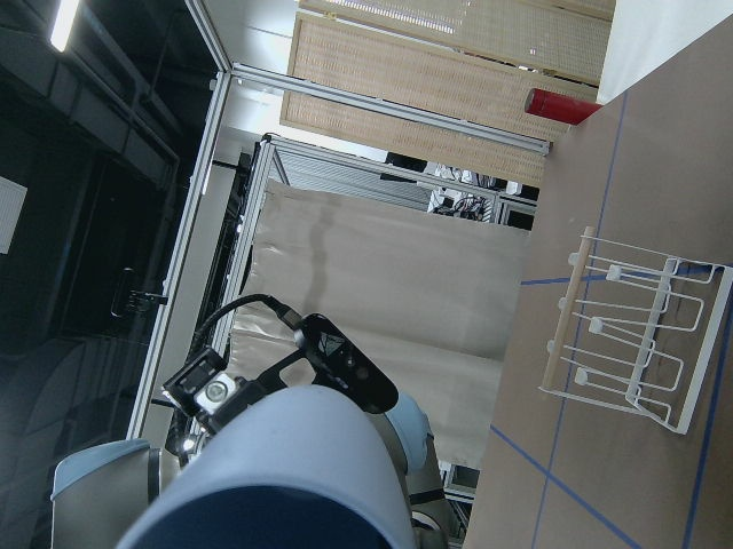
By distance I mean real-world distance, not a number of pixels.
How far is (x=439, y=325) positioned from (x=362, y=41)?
3.466 feet

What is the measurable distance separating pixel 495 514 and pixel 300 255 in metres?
1.138

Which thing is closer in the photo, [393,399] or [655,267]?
[393,399]

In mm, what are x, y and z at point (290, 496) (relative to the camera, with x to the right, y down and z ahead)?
(-26, 75, 177)

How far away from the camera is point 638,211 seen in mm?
939

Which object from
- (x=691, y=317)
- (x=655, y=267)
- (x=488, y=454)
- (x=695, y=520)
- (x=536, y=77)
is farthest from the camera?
(x=536, y=77)

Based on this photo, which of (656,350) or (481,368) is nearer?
(656,350)

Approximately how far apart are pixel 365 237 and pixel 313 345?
1.683 meters

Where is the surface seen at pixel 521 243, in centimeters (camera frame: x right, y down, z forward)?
(59.2, -11.3, 202.1)

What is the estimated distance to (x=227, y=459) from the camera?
0.120 metres

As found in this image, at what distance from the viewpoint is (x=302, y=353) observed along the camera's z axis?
14.84 inches

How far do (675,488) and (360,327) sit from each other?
138.4 centimetres

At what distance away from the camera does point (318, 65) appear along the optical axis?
1862 millimetres

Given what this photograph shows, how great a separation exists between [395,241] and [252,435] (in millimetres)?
1910

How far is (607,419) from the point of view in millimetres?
887

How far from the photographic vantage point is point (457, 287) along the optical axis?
2.016 m

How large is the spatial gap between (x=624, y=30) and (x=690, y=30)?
1.097ft

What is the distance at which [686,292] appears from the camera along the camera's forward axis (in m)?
0.757

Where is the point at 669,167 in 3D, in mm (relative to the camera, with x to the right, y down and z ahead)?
(502, -175, 875)

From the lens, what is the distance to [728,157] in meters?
0.731

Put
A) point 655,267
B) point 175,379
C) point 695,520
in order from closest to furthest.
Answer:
1. point 175,379
2. point 695,520
3. point 655,267

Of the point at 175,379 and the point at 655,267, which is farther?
the point at 655,267

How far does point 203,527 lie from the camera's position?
0.147 metres
